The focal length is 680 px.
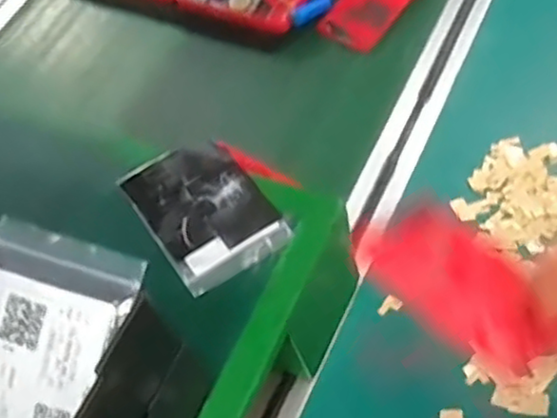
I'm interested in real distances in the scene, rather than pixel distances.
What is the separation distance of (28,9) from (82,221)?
388mm

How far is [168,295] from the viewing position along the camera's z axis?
1.363ft

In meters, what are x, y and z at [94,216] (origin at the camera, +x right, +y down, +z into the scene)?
(-0.111, 0.007, 0.458)

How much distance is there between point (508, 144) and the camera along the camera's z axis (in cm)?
56.7

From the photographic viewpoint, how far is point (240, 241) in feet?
1.435

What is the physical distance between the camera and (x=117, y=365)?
1.472ft

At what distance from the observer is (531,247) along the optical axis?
0.511m

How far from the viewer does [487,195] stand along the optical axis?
546mm

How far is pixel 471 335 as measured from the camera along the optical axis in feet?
1.067

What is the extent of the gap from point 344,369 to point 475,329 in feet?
0.558

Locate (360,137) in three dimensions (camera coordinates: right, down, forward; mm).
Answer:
(74, -62, 606)

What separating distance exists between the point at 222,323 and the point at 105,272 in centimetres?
11.5

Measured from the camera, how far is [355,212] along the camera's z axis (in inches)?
22.07

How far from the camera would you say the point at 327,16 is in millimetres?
687

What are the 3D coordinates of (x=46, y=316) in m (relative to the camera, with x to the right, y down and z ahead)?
(-0.096, 0.047, 0.310)
